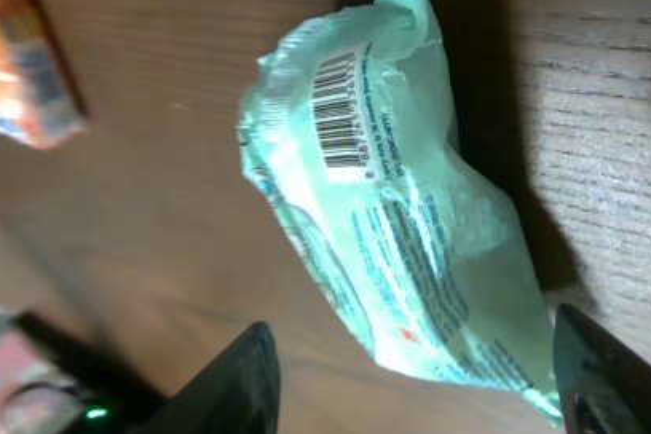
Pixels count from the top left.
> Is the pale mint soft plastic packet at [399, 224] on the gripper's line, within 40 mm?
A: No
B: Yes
B: Yes
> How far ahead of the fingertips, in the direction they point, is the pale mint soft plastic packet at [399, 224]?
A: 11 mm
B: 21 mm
B: 21 mm
